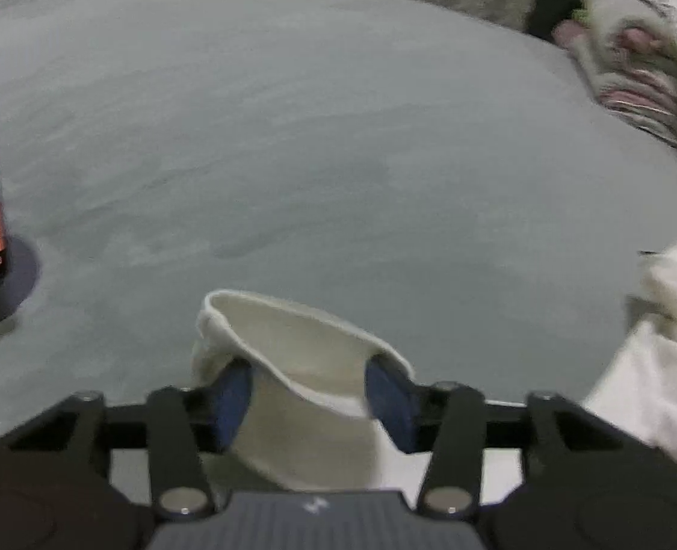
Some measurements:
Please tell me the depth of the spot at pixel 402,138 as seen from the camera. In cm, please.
~46.2 centimetres
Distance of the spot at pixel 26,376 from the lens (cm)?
~19.5 centimetres
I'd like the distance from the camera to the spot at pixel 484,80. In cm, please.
~71.0 centimetres
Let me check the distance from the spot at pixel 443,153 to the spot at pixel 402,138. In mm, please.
~47 millimetres
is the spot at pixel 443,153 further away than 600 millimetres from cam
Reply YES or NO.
NO
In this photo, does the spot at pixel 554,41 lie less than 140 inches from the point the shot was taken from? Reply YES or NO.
YES
